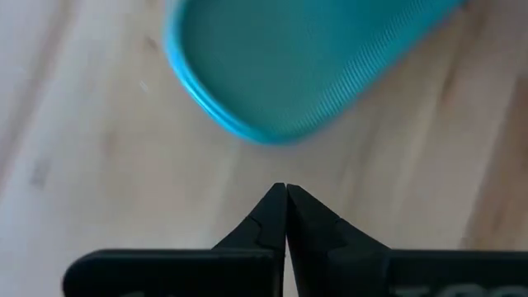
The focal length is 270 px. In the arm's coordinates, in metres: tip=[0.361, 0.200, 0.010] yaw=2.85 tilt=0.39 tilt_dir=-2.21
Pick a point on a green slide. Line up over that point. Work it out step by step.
Green slide: pixel (305, 66)
Where the gripper would land: (281, 191)
Offset right in the image ~ 0.010 m
Offset up in the image ~ 0.059 m
Image right, in the arm's axes = (cos(yaw), sin(yaw)) = (cos(2.85), sin(2.85)) = (-0.958, 0.287)
Image up, in the arm's axes = (-sin(yaw), cos(yaw)) = (-0.287, -0.958)
Move = offset right * image right + offset up * image up = 0.010 * (-0.958, 0.287) + 0.059 * (-0.287, -0.958) = (-0.027, -0.054) m
Goal = tip + move = (0.361, 0.200) + (-0.027, -0.054) = (0.334, 0.146) m
Length of the move = sqrt((-0.027)**2 + (-0.054)**2) = 0.060 m
Already lined up (within 0.02 m)? 0.060 >= 0.02, so no
